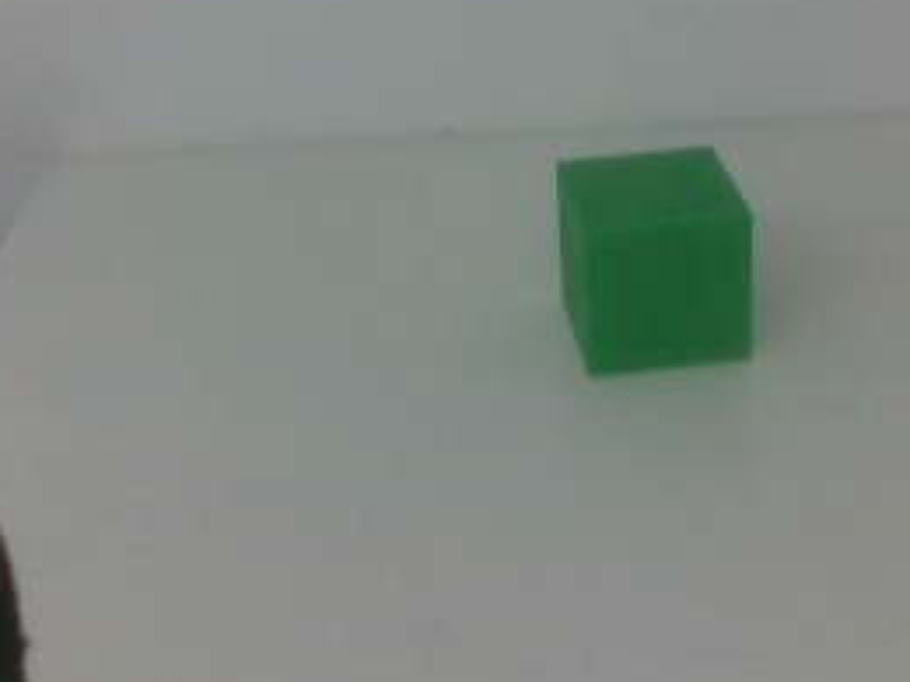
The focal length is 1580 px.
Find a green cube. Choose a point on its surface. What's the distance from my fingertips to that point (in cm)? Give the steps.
Where the fingertips would meet: pixel (529, 601), depth ≈ 11.9 cm
Green cube: pixel (652, 208), depth ≈ 46.8 cm
Forward = object depth - fingertip depth = 46.8 - 11.9 = 34.9 cm
Right of the fingertips ≈ 4.8 cm
Down from the fingertips ≈ -3.3 cm
Straight-line distance = √(forward² + right² + down²) = √(34.9² + 4.8² + (-3.3)²) = 35.4 cm
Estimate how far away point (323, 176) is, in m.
0.637
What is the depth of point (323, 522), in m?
0.426
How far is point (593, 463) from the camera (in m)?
0.441
